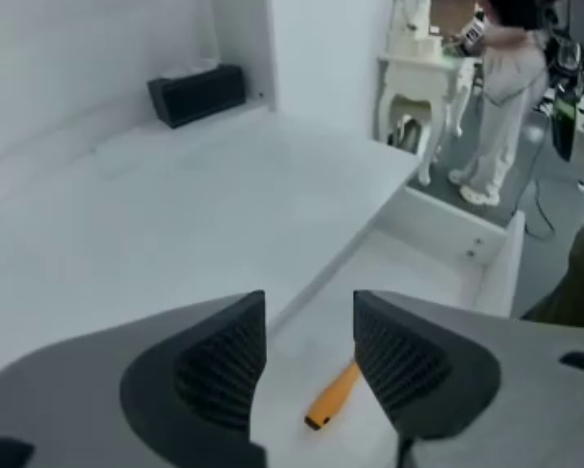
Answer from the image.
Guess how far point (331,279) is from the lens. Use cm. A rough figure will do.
I'd say 40 cm.

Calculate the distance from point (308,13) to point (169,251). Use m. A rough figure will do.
I get 0.95 m.

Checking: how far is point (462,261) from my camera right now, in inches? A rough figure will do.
I'd estimate 15 in.

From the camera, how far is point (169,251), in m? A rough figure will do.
That's 0.29 m.

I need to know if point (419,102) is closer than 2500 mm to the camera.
yes

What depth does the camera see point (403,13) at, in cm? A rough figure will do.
107 cm from the camera.

